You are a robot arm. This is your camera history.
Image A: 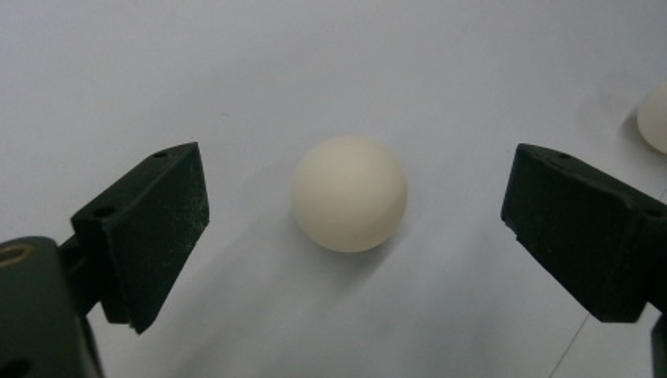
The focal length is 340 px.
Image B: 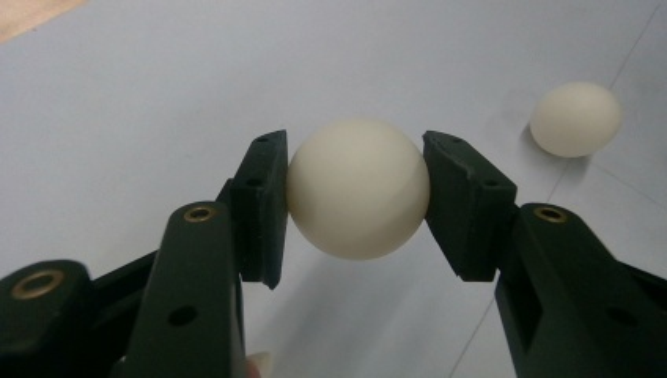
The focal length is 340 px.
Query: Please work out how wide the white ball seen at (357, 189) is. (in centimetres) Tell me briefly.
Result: 4.4 cm wide.
